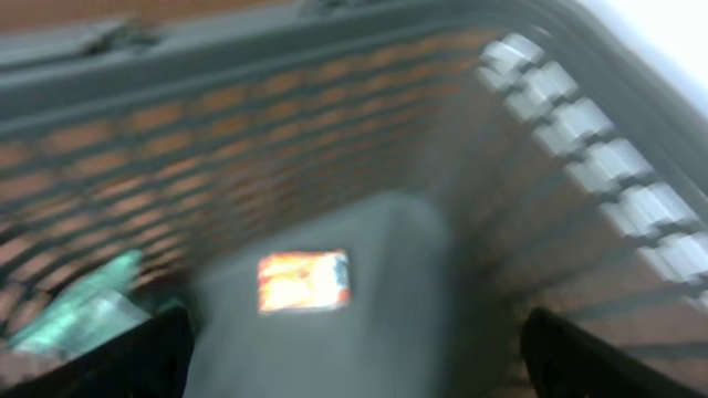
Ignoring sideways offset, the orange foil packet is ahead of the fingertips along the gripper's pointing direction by 202 mm.
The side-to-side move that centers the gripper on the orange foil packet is 50 mm to the left.
